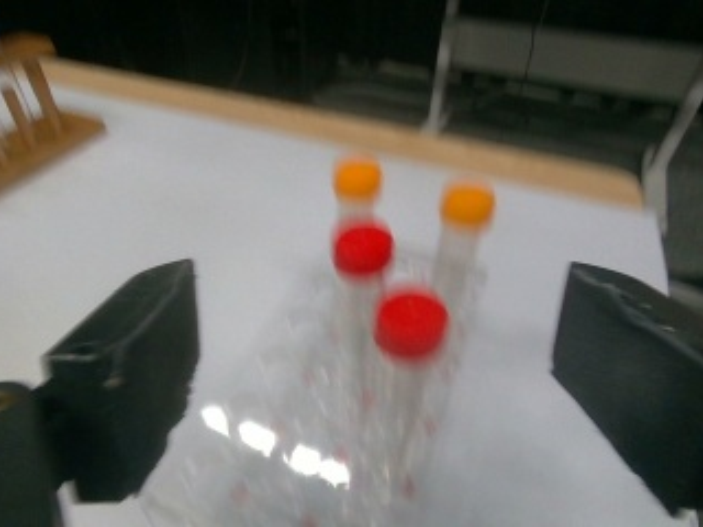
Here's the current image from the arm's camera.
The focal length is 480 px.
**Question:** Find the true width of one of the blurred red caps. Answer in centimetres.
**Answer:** 1.9 cm

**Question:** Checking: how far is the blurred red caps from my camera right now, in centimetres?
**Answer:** 12.9 cm

